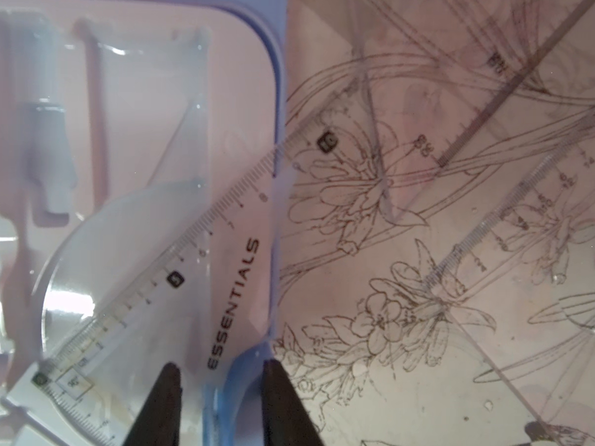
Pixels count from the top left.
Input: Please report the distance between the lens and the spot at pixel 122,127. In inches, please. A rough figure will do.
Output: 3 inches.
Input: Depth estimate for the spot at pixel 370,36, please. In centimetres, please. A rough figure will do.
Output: 11 centimetres from the camera.
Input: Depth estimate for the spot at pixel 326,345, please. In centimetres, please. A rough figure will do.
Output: Estimated at 13 centimetres.
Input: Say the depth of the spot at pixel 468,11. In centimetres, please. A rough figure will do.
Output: I'd say 12 centimetres.
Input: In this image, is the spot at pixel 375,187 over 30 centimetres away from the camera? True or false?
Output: false
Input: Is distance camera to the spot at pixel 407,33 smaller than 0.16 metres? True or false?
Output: true
